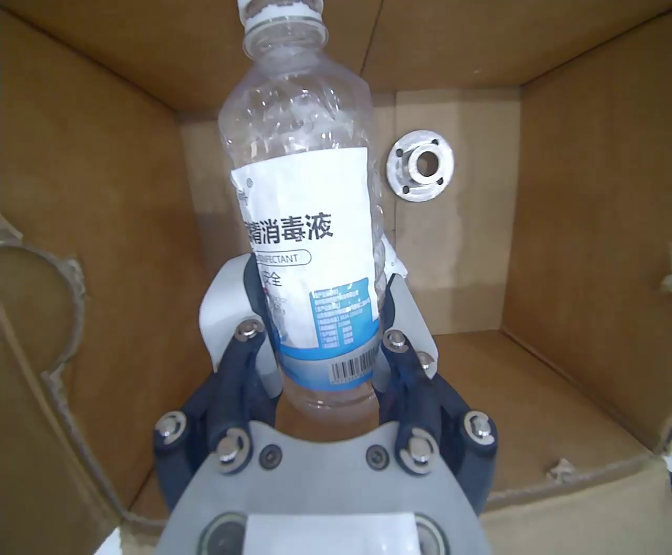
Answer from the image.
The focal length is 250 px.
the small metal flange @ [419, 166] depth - 21cm.
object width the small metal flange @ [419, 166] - 6cm.
